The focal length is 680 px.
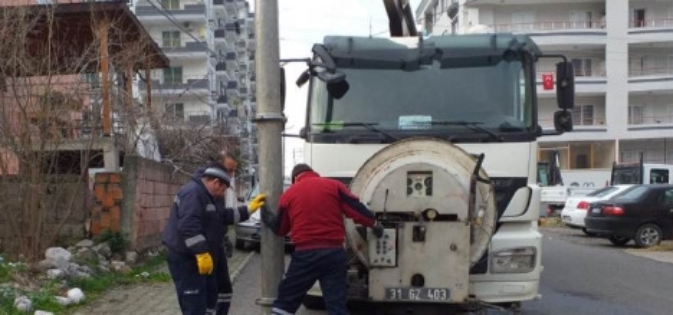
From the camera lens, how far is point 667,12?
145ft

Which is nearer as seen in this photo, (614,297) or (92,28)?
(614,297)

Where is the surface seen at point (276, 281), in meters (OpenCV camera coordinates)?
(-0.53, 1.10, 6.05)

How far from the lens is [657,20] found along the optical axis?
144 feet

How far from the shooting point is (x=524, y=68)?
6.86 metres

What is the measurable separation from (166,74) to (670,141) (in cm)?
3532

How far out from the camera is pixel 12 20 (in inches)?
359

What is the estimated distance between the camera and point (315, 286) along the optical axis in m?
6.34

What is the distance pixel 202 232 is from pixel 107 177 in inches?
224

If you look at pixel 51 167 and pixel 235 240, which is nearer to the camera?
pixel 51 167

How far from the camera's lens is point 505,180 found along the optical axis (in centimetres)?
645

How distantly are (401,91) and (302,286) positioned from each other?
7.70 ft

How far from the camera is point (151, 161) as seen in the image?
11.9 metres

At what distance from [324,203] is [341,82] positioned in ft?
5.62

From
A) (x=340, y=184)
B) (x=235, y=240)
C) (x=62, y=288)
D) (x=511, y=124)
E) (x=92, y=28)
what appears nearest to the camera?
(x=340, y=184)

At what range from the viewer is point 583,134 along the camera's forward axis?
42318mm

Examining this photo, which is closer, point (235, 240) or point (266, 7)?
point (266, 7)

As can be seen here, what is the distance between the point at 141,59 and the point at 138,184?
10.1 feet

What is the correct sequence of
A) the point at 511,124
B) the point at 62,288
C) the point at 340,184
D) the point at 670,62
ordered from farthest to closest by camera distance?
the point at 670,62 > the point at 62,288 > the point at 511,124 > the point at 340,184

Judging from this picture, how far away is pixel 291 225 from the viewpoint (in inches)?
221

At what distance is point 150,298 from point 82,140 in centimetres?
367

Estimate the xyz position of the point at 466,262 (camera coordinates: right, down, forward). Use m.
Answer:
(1.08, 0.87, 5.73)

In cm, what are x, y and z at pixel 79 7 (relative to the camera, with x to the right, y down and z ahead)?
(-457, -267, 1187)
